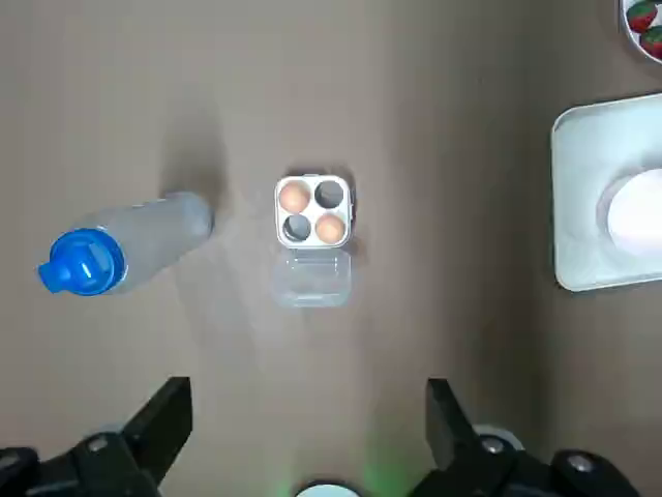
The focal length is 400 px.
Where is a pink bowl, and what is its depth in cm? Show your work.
Pixel: (633, 218)
Edge pixels: (634, 176), (634, 255)
Size in the image = 255 − 176 = 79 px
Physical size ≈ 11.2 cm
Depth = focal length × physical size ÷ size in the image = 400 × 11.2 ÷ 79 = 56.7 cm
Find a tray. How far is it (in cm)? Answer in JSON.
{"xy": [580, 197], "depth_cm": 58.0}
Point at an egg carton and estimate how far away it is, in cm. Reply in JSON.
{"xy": [313, 212], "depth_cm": 56.8}
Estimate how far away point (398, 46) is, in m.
0.54
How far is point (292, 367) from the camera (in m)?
0.65
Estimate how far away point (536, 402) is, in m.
0.66
